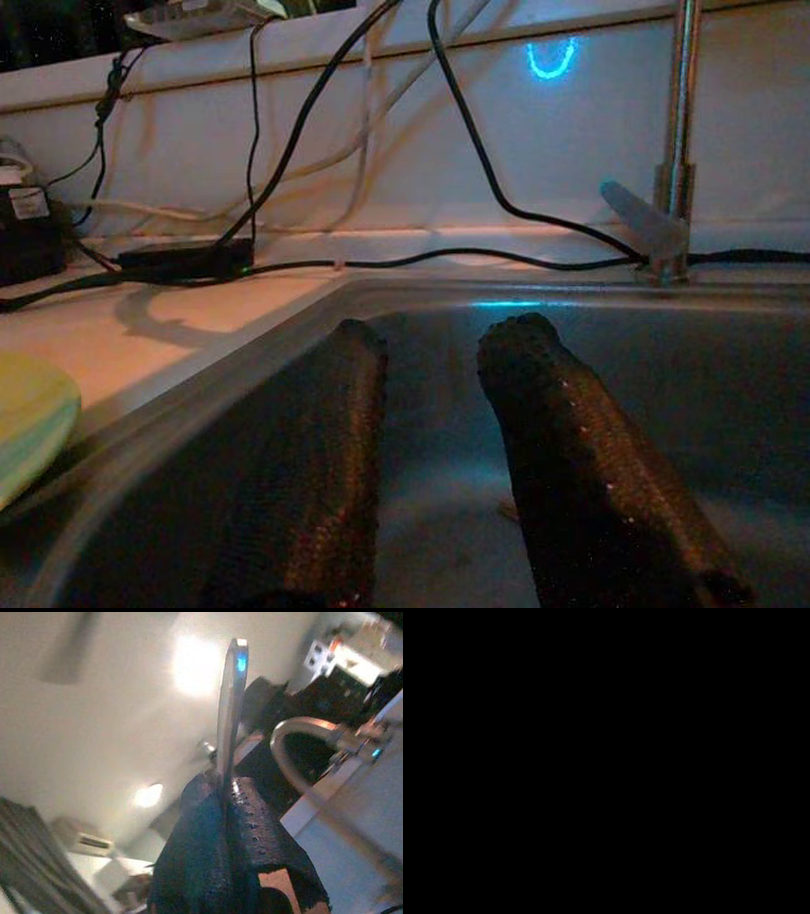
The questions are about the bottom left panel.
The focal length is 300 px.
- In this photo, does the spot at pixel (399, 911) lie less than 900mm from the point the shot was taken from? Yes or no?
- Yes
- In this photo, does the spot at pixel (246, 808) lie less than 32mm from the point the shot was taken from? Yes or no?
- No
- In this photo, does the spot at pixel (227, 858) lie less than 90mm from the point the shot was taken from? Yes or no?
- Yes
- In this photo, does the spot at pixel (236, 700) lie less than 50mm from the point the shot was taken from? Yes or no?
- No
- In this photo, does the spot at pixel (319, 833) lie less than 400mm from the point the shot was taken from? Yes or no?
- No
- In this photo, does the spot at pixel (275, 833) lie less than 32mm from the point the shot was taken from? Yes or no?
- No
